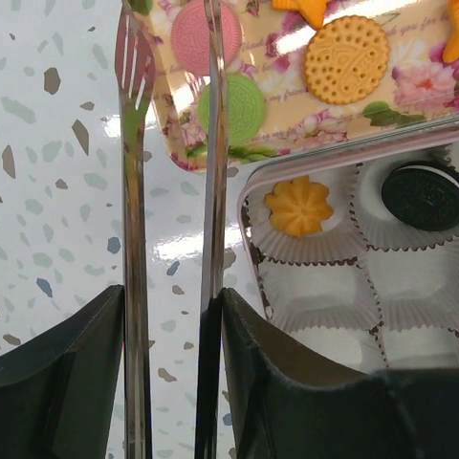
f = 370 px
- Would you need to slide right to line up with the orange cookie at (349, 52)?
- yes
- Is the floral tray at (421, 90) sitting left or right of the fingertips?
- right
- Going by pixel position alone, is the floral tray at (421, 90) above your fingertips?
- yes
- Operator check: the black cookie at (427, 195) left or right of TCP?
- right
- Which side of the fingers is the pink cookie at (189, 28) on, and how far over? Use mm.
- right by 8 millimeters
